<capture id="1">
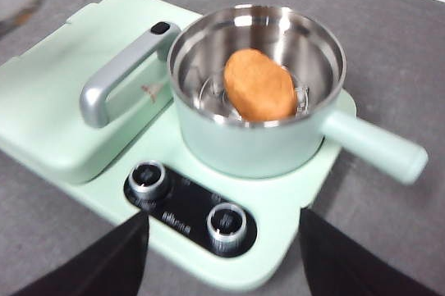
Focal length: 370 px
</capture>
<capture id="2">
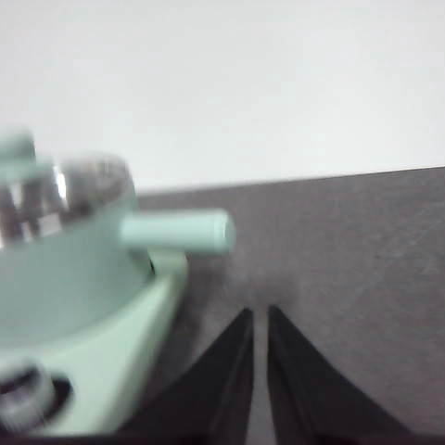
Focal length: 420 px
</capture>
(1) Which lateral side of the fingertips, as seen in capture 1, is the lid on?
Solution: left
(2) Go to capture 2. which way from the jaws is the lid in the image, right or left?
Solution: left
